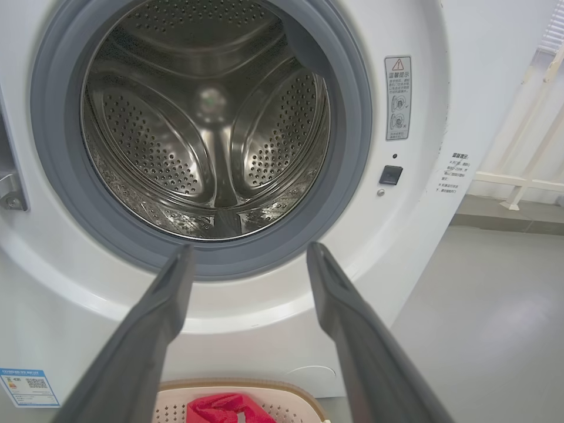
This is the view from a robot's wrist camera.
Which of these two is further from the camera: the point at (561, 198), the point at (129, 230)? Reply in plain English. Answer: As for the point at (561, 198) and the point at (129, 230), the farther away is the point at (561, 198).
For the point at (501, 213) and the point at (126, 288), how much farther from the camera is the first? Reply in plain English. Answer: Compared with the point at (126, 288), the point at (501, 213) is farther from the lens by 1.128 meters.
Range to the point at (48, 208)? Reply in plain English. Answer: The z-distance from the camera to the point at (48, 208) is 0.264 meters.
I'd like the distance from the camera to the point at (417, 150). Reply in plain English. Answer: The point at (417, 150) has a depth from the camera of 0.321 meters.
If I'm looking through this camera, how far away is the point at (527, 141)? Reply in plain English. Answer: The point at (527, 141) has a depth from the camera of 1.449 meters.
